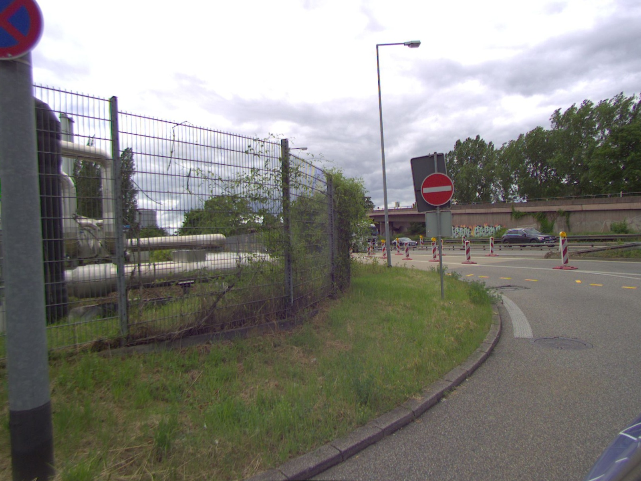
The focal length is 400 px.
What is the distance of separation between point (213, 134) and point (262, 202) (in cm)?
114

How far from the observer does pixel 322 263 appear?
8.57 metres

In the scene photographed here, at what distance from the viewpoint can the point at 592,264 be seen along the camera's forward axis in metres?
16.9

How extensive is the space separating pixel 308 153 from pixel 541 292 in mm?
8729

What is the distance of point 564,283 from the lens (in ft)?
41.6

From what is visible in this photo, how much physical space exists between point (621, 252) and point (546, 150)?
56.0 meters

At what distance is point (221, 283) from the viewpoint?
17.3 ft

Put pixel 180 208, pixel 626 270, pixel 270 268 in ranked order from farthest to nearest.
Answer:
pixel 626 270 → pixel 270 268 → pixel 180 208

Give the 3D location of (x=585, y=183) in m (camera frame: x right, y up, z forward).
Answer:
(44.13, 9.17, 67.02)

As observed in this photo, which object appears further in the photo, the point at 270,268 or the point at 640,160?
the point at 640,160

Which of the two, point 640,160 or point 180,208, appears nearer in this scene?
point 180,208

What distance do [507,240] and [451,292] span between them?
27.8 meters

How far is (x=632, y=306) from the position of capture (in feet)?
28.7

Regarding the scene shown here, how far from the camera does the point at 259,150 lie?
565 cm

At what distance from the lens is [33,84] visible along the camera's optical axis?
2.26 meters

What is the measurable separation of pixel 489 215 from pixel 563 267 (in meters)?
45.5

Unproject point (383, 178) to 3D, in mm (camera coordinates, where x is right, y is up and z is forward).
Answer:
(3167, 2988, 20058)

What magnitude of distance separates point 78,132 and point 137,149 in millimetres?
578

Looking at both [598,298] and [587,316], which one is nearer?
[587,316]

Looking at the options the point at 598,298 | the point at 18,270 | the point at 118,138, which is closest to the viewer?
the point at 18,270

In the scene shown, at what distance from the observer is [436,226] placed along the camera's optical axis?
72280 millimetres

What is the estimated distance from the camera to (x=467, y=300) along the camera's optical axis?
8.96 metres

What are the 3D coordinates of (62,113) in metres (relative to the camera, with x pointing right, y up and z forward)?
(-2.50, 1.18, 3.79)
